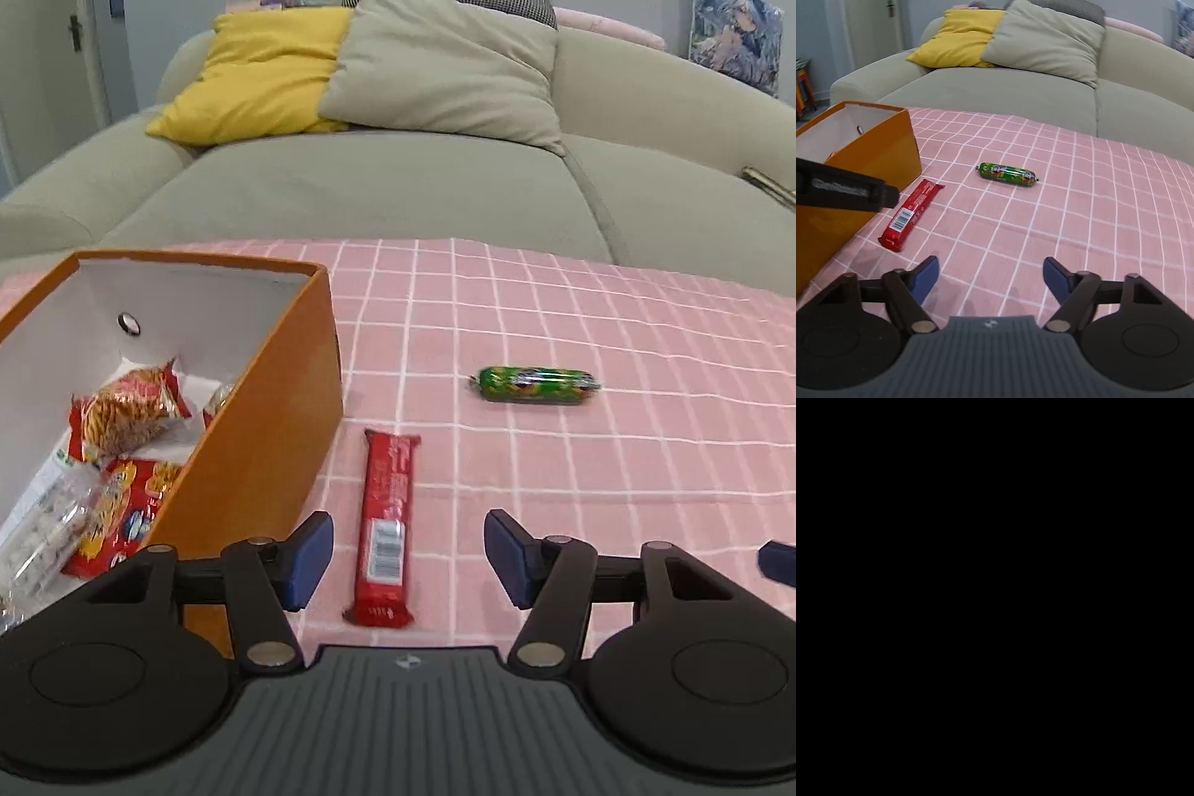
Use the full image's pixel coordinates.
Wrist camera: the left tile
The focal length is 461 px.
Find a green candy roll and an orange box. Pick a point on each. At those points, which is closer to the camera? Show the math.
Green candy roll: at (534, 385), depth ≈ 30.3 cm
Orange box: at (275, 431), depth ≈ 20.3 cm
Compare the depths: 20.3 < 30.3
Closer: orange box
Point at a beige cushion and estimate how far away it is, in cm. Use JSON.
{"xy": [447, 74], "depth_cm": 64.9}
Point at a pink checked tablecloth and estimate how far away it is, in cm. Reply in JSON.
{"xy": [651, 382], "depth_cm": 33.0}
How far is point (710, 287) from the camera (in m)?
0.449
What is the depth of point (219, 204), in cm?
54.3
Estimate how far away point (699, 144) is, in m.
0.813
